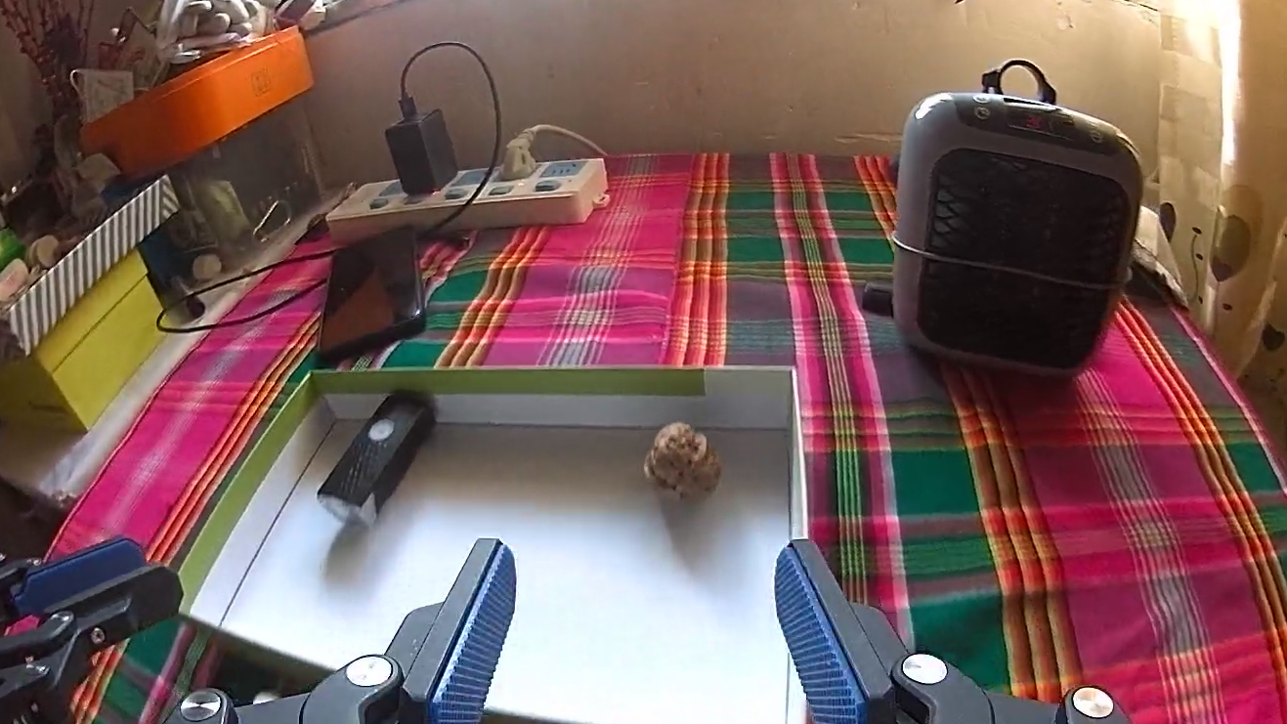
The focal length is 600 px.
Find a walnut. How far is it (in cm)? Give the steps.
Location: (684, 467)
Edge pixels: (652, 446), (720, 478)
Span in pixels = √((720 − 652)² + (478 − 446)²) = 75 px
Physical span ≈ 2.8 cm
Depth = focal length × physical span / span in pixels = 600 × 2.8 / 75 = 22.4 cm
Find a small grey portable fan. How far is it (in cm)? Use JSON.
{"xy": [1015, 224], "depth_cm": 21.2}
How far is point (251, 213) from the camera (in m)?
0.508
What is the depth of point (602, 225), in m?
0.430
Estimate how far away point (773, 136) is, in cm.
52.6
